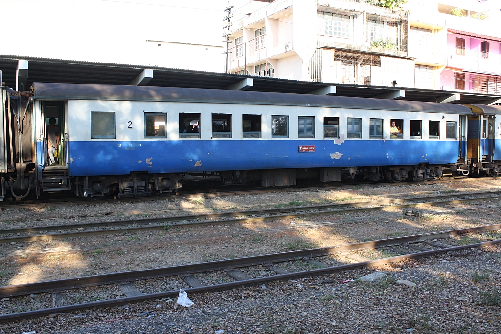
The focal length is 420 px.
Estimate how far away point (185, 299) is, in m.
4.703
